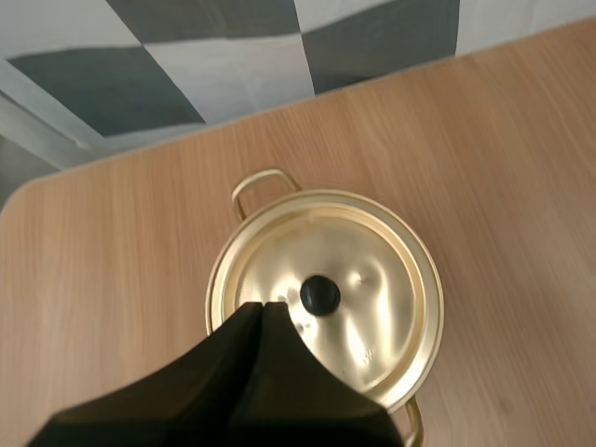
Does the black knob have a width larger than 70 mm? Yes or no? No
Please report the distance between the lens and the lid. Approximately 251 mm.
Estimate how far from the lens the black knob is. That's 233 mm.
